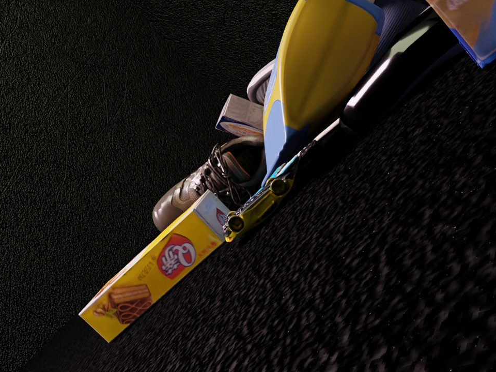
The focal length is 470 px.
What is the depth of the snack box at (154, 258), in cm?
67.8
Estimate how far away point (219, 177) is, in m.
0.690
